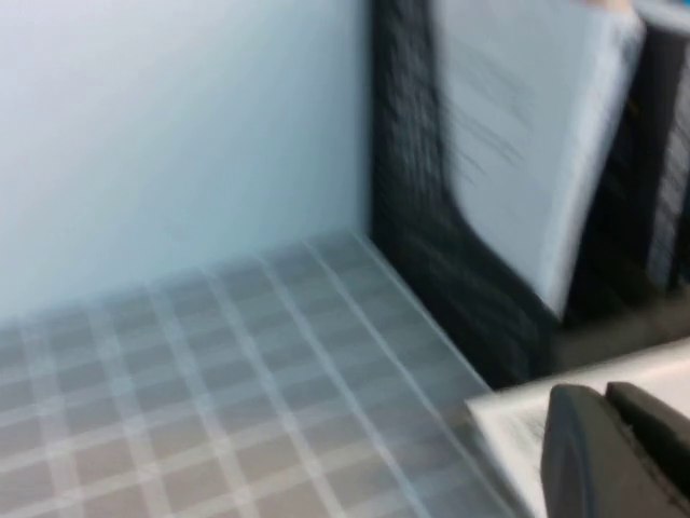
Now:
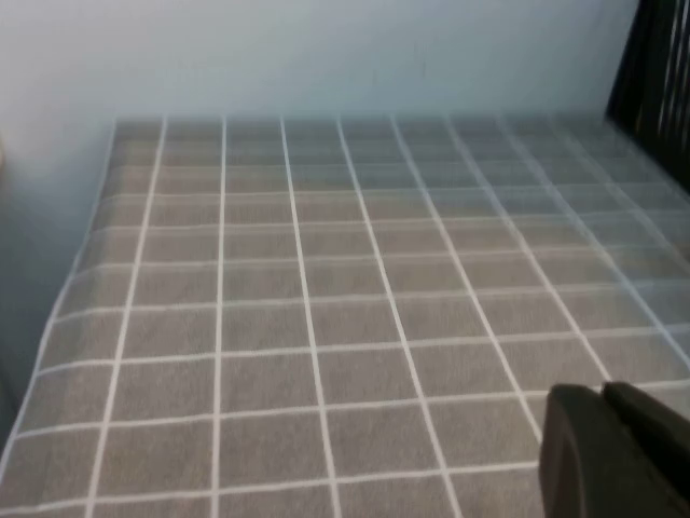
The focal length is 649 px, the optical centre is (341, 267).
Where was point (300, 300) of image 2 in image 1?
out of view
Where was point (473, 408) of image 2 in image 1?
out of view
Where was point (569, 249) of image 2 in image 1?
[351, 449]
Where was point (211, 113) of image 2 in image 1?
out of view
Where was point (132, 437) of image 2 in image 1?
out of view
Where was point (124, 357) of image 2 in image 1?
out of view
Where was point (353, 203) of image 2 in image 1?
[121, 442]
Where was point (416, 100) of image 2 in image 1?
[181, 271]
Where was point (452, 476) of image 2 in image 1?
out of view
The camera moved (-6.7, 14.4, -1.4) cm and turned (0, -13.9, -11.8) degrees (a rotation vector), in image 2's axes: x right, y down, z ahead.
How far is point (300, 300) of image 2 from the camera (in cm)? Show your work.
In image 1: out of view, so can't triangulate
Depth by eye ≈ 38.5 cm
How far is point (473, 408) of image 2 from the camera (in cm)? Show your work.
In image 1: out of view, so can't triangulate
Depth by eye ≈ 32.1 cm
